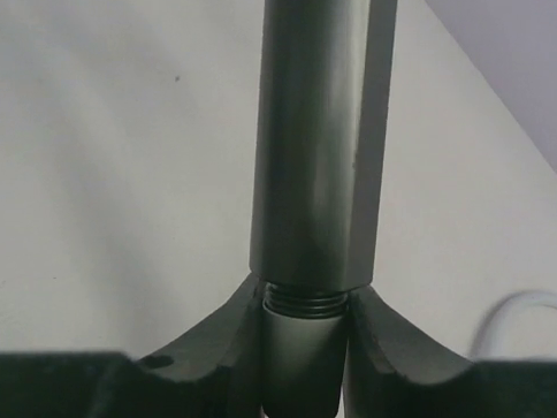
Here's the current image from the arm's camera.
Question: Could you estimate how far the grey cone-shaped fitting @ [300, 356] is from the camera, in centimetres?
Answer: From where the picture was taken, the grey cone-shaped fitting @ [300, 356] is about 11.2 centimetres away.

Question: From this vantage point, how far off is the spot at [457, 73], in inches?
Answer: The estimated depth of the spot at [457, 73] from the camera is 22.4 inches.

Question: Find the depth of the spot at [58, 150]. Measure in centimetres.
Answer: The camera is separated from the spot at [58, 150] by 29.8 centimetres.

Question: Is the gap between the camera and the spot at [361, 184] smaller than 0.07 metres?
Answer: Nope

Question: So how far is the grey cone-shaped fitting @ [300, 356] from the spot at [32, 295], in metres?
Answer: The actual distance between the grey cone-shaped fitting @ [300, 356] and the spot at [32, 295] is close to 0.202 metres.

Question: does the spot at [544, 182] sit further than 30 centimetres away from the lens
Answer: Yep

